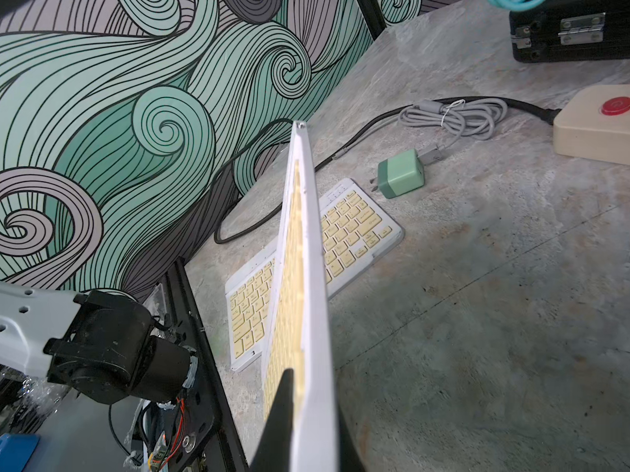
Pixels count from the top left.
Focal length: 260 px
1. what depth is point (391, 267) at
10.6 inches
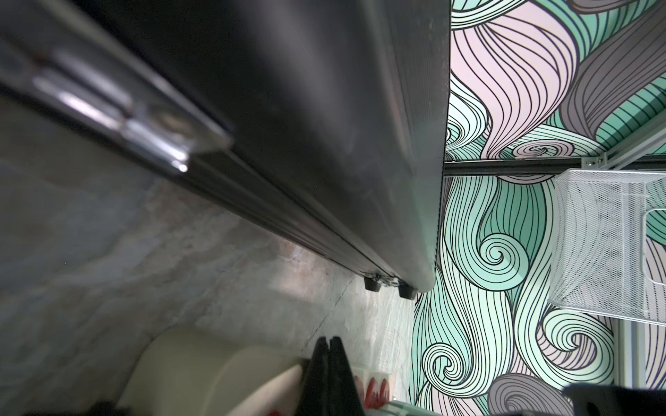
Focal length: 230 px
2. what depth is point (443, 293) at
25.3 inches
